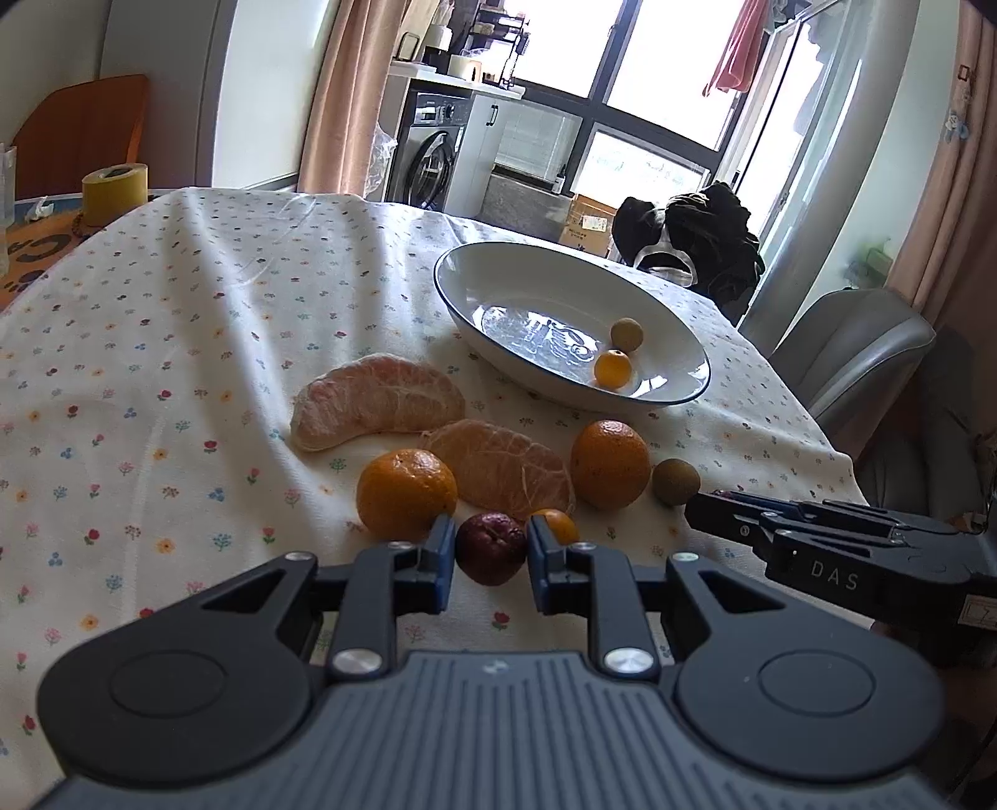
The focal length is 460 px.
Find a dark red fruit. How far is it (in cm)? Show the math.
Pixel: (490, 548)
Opposite edges: (491, 512), (491, 586)
Apparent size = 586 − 512 = 74 px
Real size ≈ 2.2 cm
Distance = focal length × real size ÷ apparent size = 460 × 2.2 ÷ 74 = 13.7 cm
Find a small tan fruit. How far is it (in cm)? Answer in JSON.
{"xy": [626, 334], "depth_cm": 34.7}
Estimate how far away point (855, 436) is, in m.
1.003
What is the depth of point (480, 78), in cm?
163.5
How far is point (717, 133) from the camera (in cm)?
211.2
